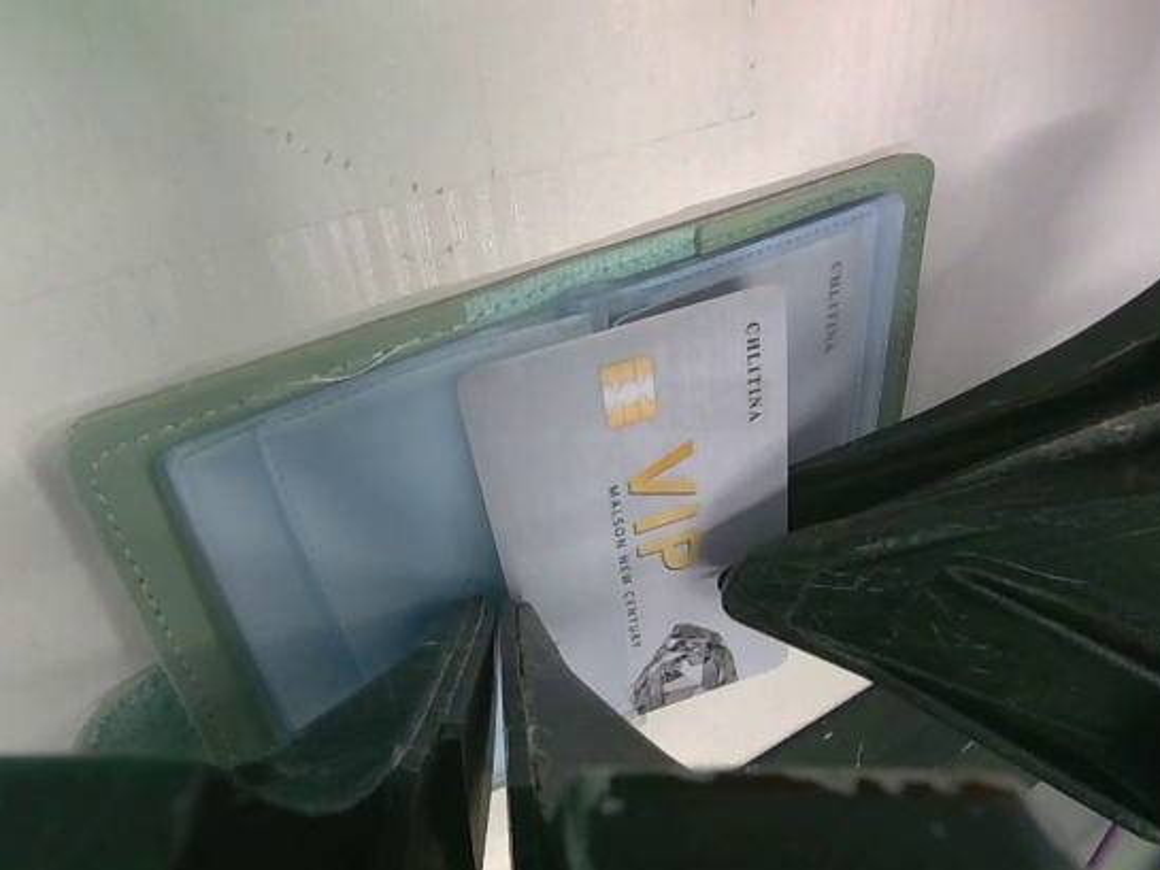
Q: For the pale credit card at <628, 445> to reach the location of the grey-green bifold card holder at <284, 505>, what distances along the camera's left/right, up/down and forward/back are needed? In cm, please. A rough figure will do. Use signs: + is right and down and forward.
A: (-5, 1, -2)
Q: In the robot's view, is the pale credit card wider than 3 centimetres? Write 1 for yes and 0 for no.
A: 1
